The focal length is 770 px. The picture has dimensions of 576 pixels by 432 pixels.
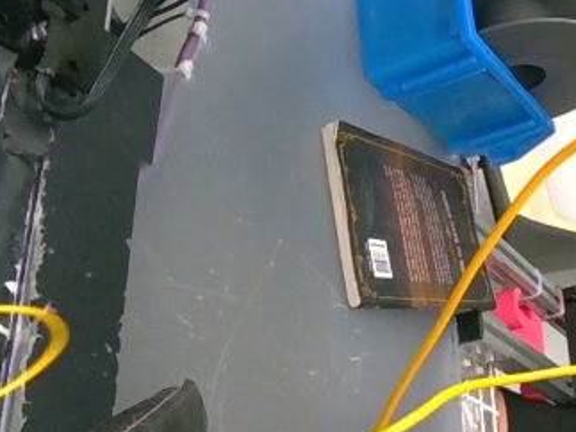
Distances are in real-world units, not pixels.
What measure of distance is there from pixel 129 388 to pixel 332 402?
17.6cm

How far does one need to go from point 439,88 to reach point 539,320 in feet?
1.17

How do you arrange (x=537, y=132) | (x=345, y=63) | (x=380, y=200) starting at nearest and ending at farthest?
1. (x=380, y=200)
2. (x=345, y=63)
3. (x=537, y=132)

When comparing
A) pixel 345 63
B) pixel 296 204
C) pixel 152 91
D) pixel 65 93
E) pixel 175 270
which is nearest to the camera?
pixel 65 93

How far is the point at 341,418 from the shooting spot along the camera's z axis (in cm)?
53.2

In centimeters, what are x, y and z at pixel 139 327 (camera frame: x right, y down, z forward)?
(-7.5, 5.8, 41.4)

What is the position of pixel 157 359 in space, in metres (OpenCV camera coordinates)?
(-0.066, 0.076, 0.415)

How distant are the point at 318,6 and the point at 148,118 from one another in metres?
0.27

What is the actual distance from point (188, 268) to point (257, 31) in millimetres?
216

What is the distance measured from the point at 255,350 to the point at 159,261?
0.09 meters

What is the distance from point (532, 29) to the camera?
0.67 meters

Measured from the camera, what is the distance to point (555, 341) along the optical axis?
926 millimetres

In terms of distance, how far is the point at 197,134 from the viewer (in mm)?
501

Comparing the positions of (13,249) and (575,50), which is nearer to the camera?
(13,249)

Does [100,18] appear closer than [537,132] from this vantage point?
Yes

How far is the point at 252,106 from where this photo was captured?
1.823 ft

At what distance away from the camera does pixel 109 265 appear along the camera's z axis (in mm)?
411

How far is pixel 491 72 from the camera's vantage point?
2.219 feet

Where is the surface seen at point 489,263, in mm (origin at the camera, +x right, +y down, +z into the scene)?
(217, 50, 811)

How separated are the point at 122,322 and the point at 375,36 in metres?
0.41

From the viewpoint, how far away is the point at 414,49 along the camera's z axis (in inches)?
26.79

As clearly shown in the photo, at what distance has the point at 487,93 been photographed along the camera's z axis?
714mm

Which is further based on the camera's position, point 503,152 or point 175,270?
point 503,152
